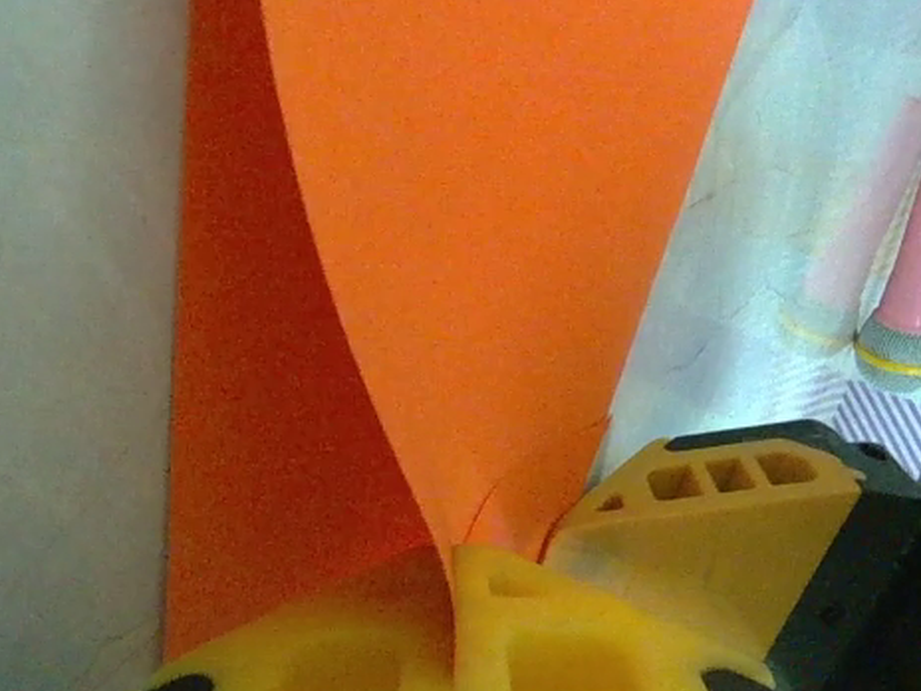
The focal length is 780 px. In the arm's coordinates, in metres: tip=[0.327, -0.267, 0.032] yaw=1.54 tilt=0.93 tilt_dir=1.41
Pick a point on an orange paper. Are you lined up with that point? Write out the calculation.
Orange paper: pixel (499, 2)
Where the gripper would land if it went straight down: (378, 543)
Error right in the image ≈ 0.026 m
Error up in the image ≈ 0.061 m
Image right, in the arm's axes = (cos(yaw), sin(yaw)) = (cos(1.54), sin(1.54)) = (0.031, 1.000)
Image up, in the arm's axes = (-sin(yaw), cos(yaw)) = (-1.000, 0.031)
Move = error right × image right + error up × image up = 0.026 × (0.031, 1.000) + 0.061 × (-1.000, 0.031) = (-0.060, 0.028) m
New position = tip + move = (0.327, -0.267) + (-0.060, 0.028) = (0.267, -0.239) m
Distance to move = √((-0.060)² + 0.028²) = 0.066 m
Lined up (within 0.02 m)? 0.066 ≥ 0.02, so no
